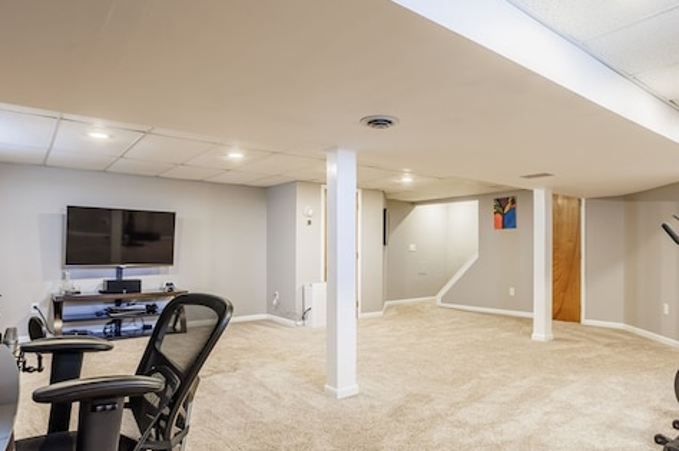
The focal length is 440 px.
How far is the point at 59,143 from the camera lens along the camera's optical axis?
4.55 meters

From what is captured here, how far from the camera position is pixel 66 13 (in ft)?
5.38

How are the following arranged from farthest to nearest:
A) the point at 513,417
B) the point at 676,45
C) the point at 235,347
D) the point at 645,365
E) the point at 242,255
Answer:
the point at 242,255 > the point at 235,347 > the point at 645,365 > the point at 513,417 > the point at 676,45

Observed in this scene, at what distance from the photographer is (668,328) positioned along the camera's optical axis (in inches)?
206

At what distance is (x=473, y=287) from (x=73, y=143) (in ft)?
21.9

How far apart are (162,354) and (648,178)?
5.35 m

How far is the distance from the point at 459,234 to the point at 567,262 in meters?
3.15

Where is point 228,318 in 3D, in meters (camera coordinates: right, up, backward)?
(-0.36, -0.30, -1.41)

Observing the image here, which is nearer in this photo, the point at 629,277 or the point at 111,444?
the point at 111,444

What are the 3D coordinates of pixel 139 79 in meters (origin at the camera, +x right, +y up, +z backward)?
(-0.97, 0.71, -2.24)

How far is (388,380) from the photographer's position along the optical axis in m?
3.90

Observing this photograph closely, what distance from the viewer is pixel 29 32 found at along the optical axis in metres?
1.79

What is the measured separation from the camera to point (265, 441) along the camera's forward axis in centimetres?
268

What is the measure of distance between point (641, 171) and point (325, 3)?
4261mm

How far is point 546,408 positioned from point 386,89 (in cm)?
263

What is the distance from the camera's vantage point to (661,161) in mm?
3939

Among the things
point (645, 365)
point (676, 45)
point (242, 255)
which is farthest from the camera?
point (242, 255)

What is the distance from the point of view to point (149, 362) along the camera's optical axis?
168cm

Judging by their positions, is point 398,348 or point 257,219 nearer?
point 398,348

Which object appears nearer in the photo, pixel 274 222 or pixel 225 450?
pixel 225 450

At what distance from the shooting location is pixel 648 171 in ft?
14.5

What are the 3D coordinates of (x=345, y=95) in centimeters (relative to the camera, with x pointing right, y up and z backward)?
(4, 69, -239)

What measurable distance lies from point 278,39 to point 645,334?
6.29 metres
